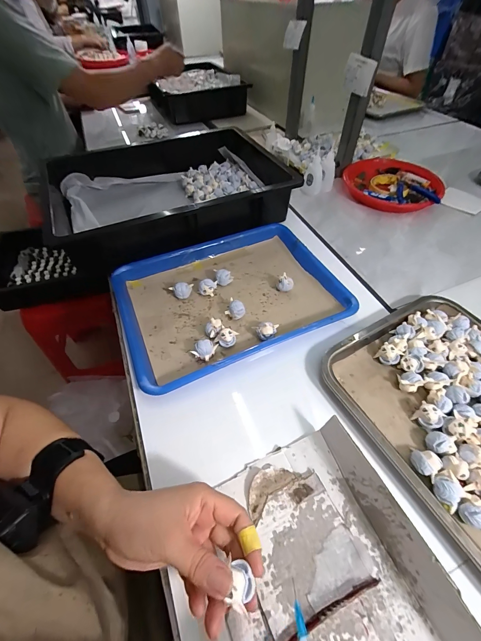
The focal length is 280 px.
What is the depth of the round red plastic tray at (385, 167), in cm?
65.6
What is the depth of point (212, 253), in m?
0.430
